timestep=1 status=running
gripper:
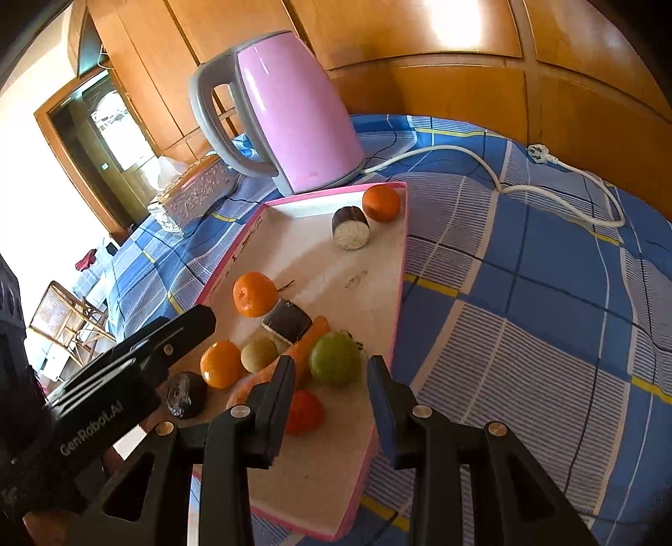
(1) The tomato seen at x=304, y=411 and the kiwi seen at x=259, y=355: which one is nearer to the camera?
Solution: The tomato.
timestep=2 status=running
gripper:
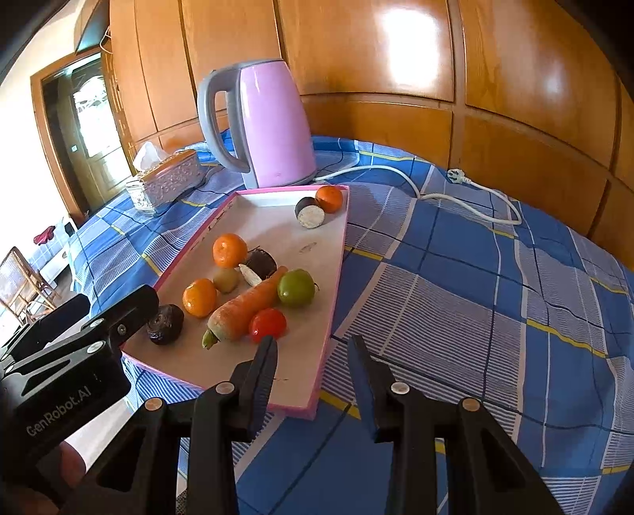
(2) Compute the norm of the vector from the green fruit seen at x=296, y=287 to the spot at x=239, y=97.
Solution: ~31.2 centimetres.
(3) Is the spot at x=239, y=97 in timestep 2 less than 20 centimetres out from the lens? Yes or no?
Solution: No.
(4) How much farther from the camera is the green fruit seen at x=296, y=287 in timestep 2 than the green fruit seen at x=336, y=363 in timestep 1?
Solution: 5.3 centimetres.
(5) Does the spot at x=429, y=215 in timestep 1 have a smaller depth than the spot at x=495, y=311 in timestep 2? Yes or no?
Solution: No.
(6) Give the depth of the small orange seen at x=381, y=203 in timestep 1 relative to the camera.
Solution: ~23.1 centimetres.
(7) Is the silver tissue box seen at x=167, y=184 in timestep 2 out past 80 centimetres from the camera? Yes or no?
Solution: No.
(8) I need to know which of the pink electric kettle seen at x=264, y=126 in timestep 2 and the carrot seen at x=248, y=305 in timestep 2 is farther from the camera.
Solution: The pink electric kettle.
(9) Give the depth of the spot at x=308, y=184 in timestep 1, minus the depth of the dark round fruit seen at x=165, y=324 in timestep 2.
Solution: 12.9 centimetres.
